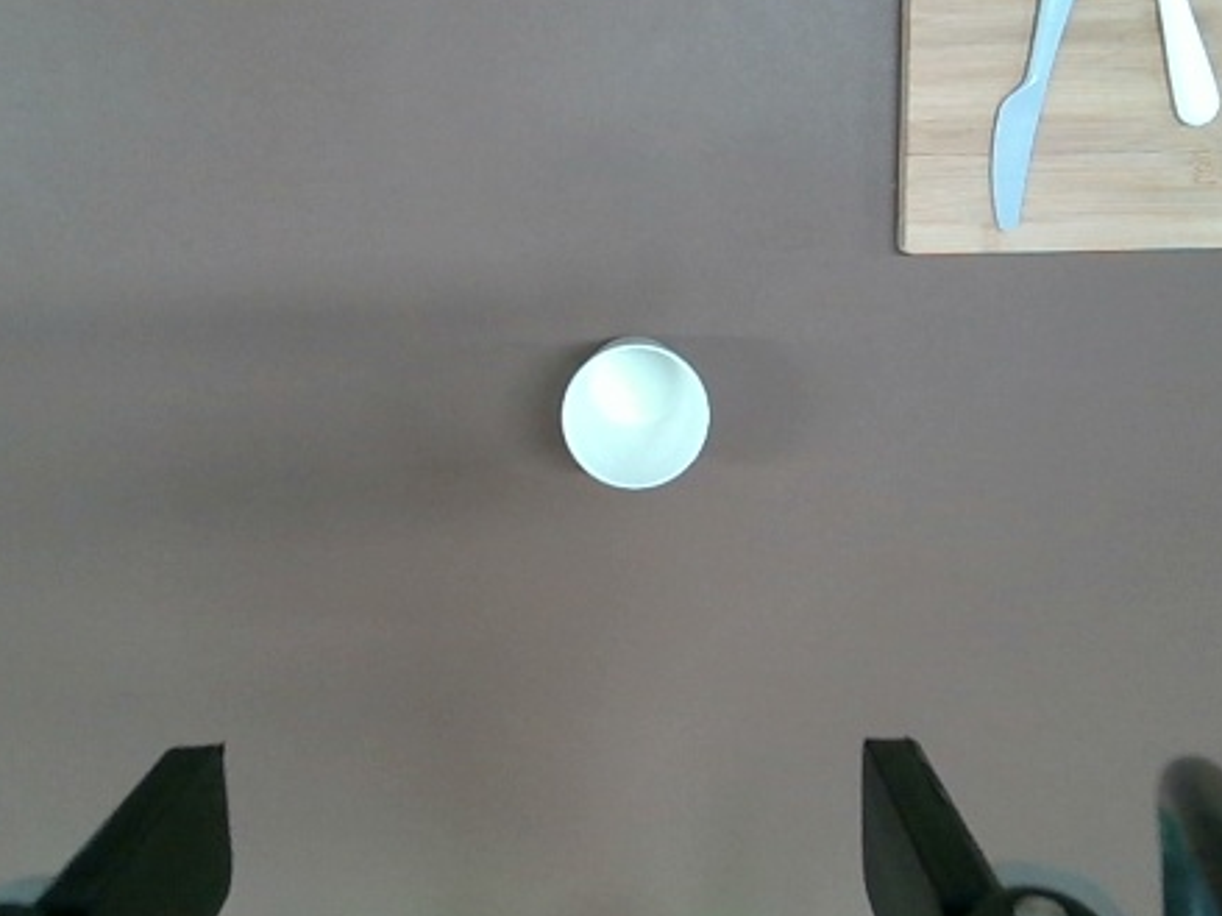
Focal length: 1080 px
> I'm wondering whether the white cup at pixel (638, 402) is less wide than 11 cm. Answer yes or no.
yes
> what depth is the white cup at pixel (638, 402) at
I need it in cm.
59.5 cm
